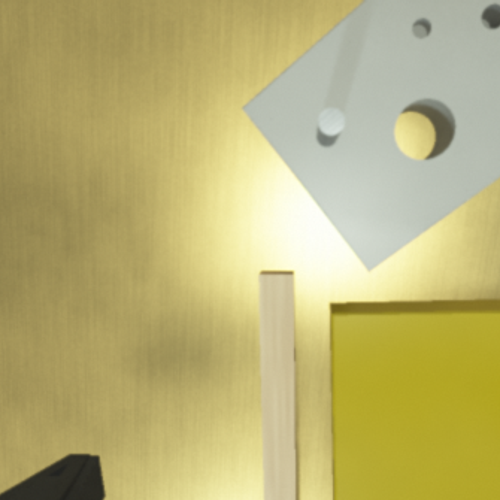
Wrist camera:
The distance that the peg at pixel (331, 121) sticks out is 1.9 centimetres.
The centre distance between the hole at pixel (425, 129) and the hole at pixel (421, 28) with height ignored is 2.1 centimetres.
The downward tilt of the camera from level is 79°.
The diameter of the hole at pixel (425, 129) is 1.3 centimetres.
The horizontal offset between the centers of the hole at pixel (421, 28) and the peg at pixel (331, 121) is 3.0 centimetres.
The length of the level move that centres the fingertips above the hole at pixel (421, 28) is 10.2 centimetres.
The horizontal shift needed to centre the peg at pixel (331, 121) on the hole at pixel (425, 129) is 2.2 centimetres.
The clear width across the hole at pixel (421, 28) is 0.4 centimetres.
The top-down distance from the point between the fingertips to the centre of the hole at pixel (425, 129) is 8.1 centimetres.
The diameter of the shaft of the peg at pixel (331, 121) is 0.5 centimetres.
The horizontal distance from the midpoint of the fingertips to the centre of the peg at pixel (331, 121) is 7.8 centimetres.
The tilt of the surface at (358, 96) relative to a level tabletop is 0°.
